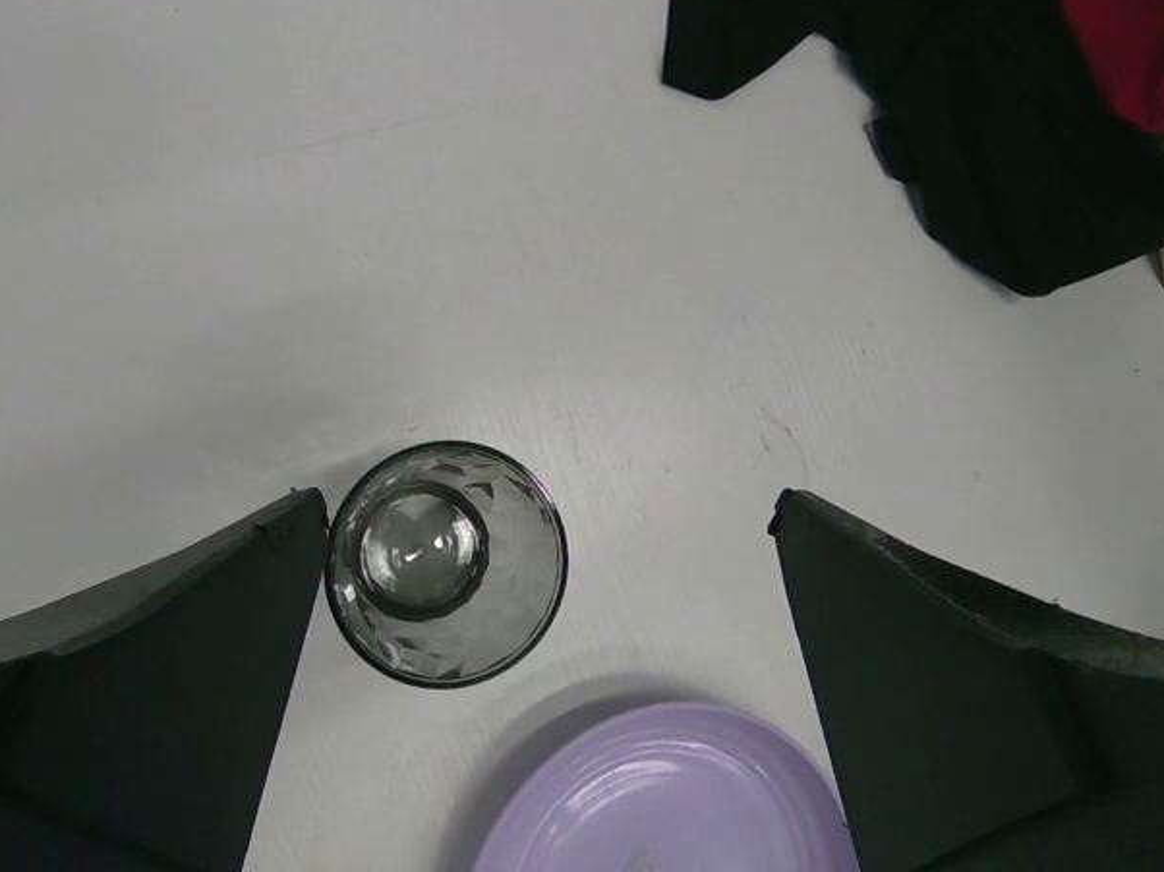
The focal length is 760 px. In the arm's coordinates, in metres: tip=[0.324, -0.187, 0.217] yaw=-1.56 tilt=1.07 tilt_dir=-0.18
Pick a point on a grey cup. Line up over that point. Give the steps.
Grey cup: pixel (447, 563)
Spot straight below the gripper: (416, 523)
Gap right in the picture ≈ 0.015 m
Gap up in the picture ≈ -0.017 m
Picture right, in the arm's axes = (cos(yaw), sin(yaw)) = (cos(-1.56), sin(-1.56)) = (0.011, -1.000)
Picture up, in the arm's axes = (-sin(yaw), cos(yaw)) = (1.000, 0.011)
Move = gap right * picture right + gap up * picture up = 0.015 * (0.011, -1.000) + (-0.017) * (1.000, 0.011) = (-0.017, -0.015) m
Goal = tip + move = (0.324, -0.187) + (-0.017, -0.015) = (0.307, -0.202) m
Distance to move = sqrt((-0.017)^2 + (-0.015)^2) = 0.023 m
Lined up before moving (within 0.02 m)? 0.023 >= 0.02, so no
